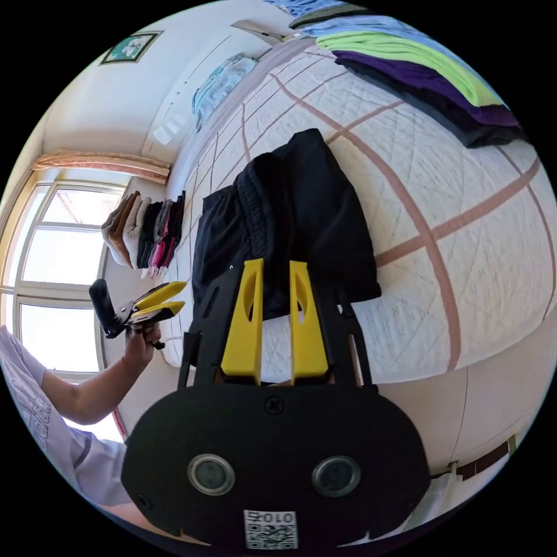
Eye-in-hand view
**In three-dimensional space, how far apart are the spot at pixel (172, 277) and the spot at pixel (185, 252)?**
About 9.5 inches

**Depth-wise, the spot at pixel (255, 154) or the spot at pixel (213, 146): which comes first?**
The spot at pixel (255, 154)

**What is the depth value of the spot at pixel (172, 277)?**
About 27.8 inches

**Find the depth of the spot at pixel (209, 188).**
About 18.0 inches

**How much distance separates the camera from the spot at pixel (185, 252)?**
About 22.1 inches

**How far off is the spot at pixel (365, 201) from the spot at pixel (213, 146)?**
About 29.8 inches

